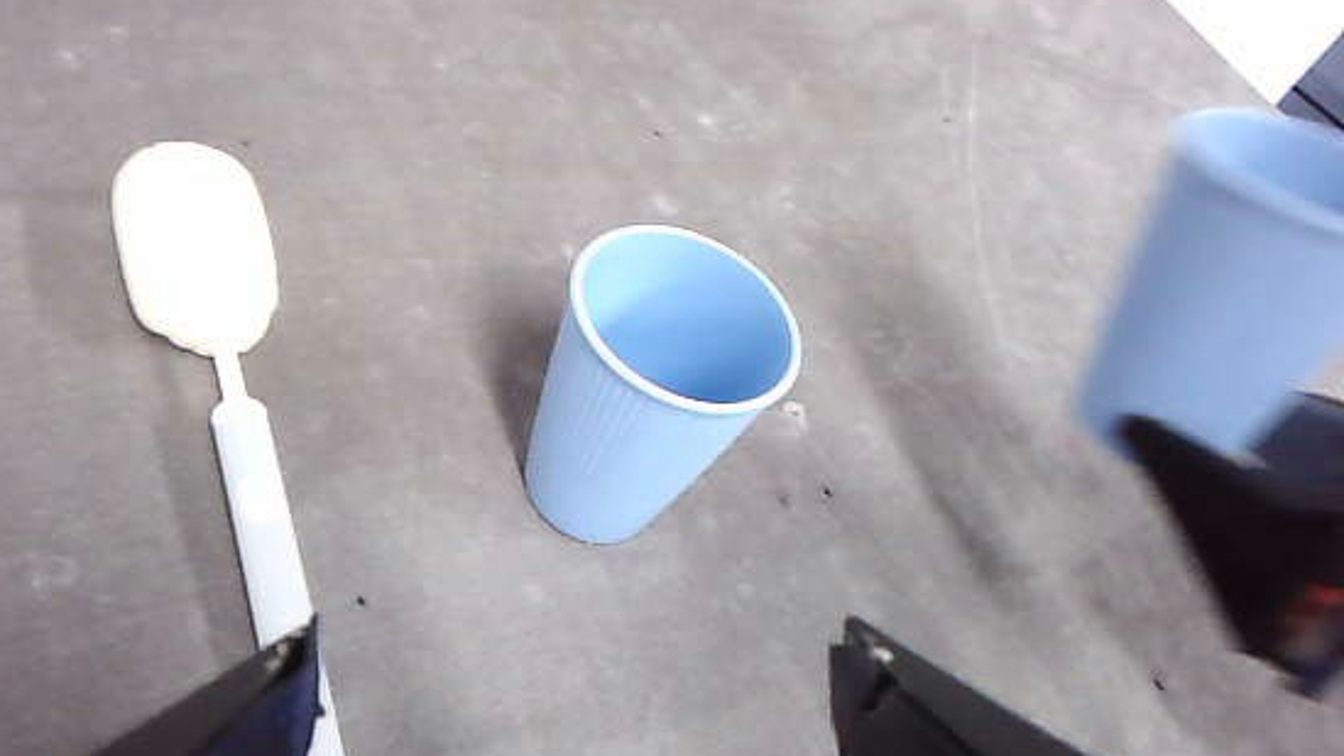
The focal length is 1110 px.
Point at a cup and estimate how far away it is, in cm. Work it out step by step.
Location: (676, 343)
Edge pixels: (525, 476), (746, 261)
Size in pixels = √((746 − 525)² + (476 − 261)²) = 308 px
Physical size ≈ 11.9 cm
Depth = focal length × physical size ÷ size in pixels = 1110 × 11.9 ÷ 308 = 42.9 cm
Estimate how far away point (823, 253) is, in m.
0.614
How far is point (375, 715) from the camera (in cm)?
37.3
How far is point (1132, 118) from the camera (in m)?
0.833
